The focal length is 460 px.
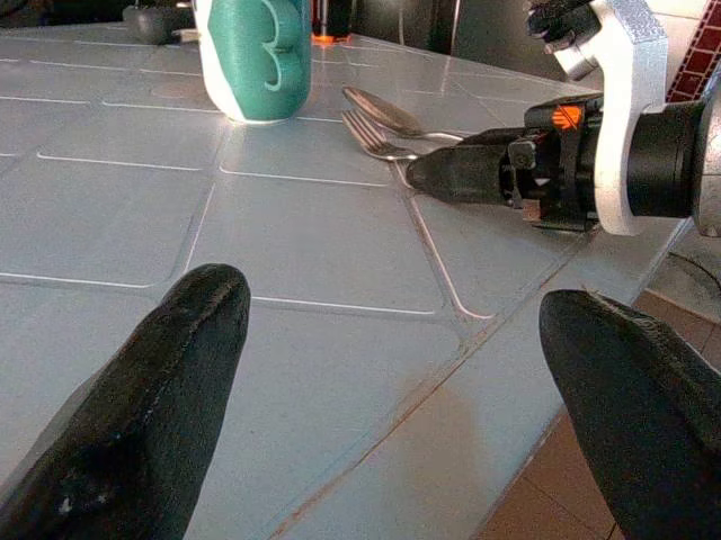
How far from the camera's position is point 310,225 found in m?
0.216

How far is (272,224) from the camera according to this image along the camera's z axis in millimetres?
215

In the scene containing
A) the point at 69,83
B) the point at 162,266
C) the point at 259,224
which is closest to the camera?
the point at 162,266

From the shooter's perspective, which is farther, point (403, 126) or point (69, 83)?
point (69, 83)

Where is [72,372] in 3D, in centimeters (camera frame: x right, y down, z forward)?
(-8.8, 3.2, 13.5)

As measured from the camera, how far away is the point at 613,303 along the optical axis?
3.45 inches

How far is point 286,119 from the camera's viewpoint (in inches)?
13.27

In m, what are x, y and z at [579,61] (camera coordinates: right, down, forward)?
(0.085, -0.081, 0.178)

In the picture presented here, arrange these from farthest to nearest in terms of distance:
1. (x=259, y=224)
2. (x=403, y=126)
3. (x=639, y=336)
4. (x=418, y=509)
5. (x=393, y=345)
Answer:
(x=403, y=126)
(x=259, y=224)
(x=393, y=345)
(x=418, y=509)
(x=639, y=336)

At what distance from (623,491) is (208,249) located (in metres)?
0.169

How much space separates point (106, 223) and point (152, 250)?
0.035 m

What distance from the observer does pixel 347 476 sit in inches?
4.55

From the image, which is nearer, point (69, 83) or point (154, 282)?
point (154, 282)

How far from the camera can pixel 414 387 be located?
0.461ft

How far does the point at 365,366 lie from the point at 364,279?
4.7 cm

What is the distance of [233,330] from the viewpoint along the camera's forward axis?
9.0cm

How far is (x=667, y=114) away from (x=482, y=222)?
0.282ft

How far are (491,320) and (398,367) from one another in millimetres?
45

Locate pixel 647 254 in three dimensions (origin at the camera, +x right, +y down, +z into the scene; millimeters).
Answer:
(132, -5, 210)

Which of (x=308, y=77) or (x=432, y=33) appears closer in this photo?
(x=308, y=77)

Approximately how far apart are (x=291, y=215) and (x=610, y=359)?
170mm

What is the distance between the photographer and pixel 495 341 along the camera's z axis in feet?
0.528

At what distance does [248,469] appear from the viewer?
0.115 meters
